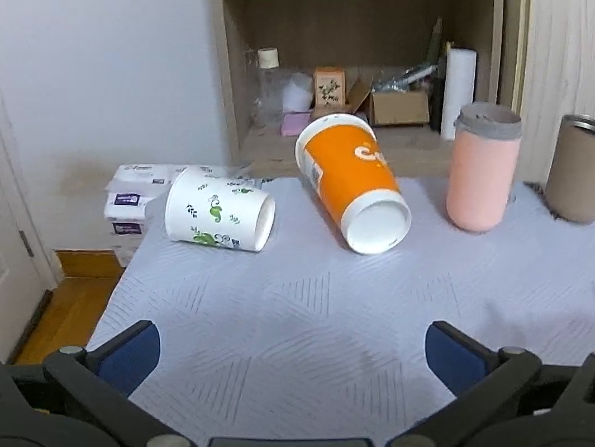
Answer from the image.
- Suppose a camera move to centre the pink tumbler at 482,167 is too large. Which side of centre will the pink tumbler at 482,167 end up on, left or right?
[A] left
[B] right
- [A]
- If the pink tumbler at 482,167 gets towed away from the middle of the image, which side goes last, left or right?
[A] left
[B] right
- [A]
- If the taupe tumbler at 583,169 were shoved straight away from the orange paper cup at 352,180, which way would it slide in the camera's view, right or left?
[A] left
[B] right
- [B]
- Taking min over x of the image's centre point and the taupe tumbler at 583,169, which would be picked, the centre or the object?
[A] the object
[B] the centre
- [B]
